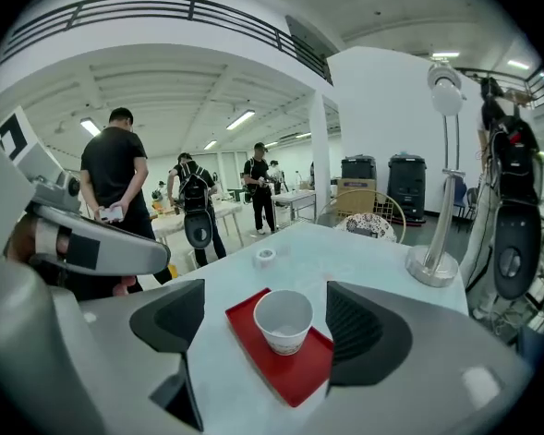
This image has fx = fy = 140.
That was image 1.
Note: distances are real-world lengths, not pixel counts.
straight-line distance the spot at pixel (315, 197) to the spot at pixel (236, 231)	1.7 m
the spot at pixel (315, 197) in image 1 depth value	2.4 m
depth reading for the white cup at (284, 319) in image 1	0.2 m
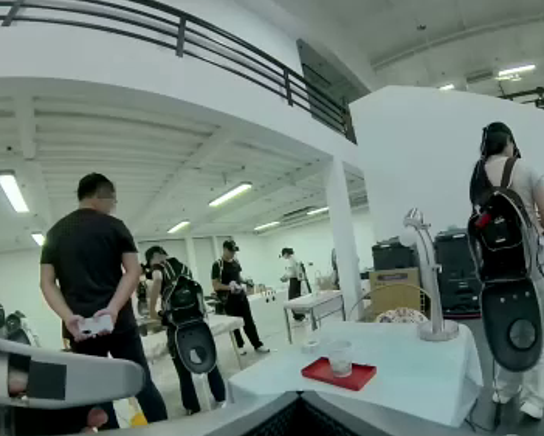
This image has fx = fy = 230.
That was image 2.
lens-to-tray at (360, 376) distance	0.5 m
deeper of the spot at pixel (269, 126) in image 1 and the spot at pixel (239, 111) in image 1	The spot at pixel (269, 126) in image 1
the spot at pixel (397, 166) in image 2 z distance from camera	3.3 m
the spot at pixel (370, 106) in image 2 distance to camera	3.7 m
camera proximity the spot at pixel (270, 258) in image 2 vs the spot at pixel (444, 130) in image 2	The spot at pixel (444, 130) in image 2
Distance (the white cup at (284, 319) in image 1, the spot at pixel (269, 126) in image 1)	5.0 m
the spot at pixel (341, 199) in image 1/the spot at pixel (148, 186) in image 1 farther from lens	The spot at pixel (148, 186) in image 1
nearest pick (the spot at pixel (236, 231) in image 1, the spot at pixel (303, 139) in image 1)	The spot at pixel (236, 231) in image 1
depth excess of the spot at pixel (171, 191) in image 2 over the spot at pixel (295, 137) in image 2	1.0 m
